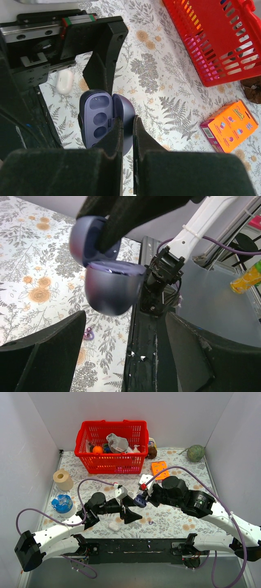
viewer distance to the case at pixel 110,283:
0.074 metres
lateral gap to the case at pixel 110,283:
left by 0.006 metres
